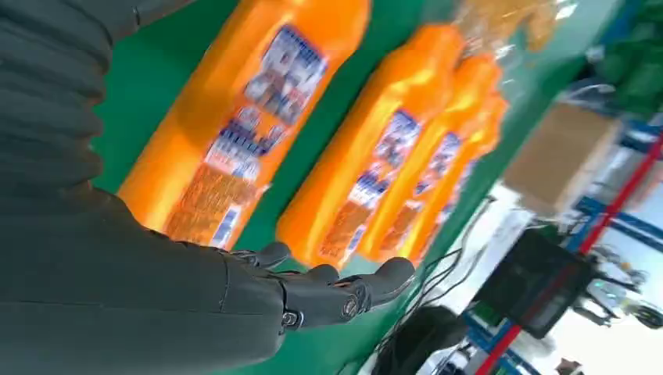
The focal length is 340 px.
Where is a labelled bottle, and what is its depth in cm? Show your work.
Position in the image: (454, 125)
Opposite edges: (377, 261), (492, 59)
Apparent span = sqrt((492 - 377)^2 + (261 - 59)^2) = 232 px
Actual span: about 27.0 cm
Distance = focal length * actual span / apparent span = 340 * 27.0 / 232 = 39.6 cm
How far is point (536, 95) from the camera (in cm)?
64.7
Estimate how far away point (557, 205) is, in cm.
70.4
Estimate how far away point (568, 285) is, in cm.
168.1
